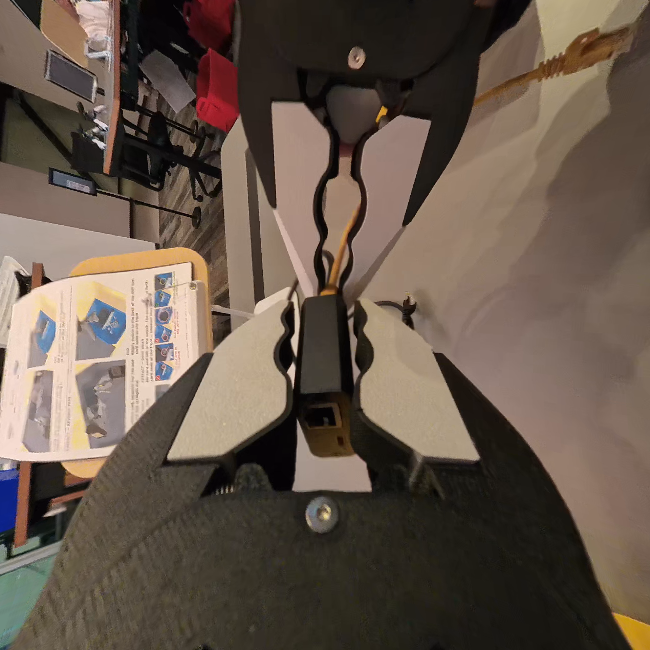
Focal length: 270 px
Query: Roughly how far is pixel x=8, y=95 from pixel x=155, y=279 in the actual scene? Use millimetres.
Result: 8252 mm
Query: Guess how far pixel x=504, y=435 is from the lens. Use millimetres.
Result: 67 mm
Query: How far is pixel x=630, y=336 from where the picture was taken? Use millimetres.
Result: 204 mm
